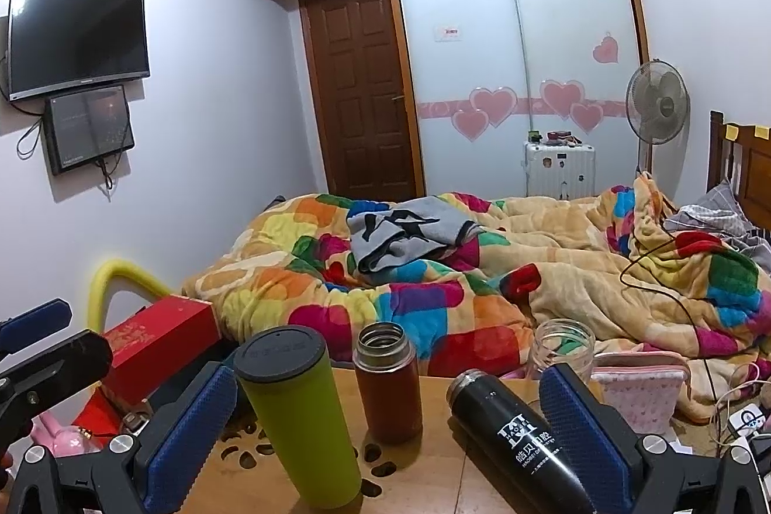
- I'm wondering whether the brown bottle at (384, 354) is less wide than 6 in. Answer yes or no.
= yes
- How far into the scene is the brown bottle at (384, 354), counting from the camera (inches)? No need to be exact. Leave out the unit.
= 12
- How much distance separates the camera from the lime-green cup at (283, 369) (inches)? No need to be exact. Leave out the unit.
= 8
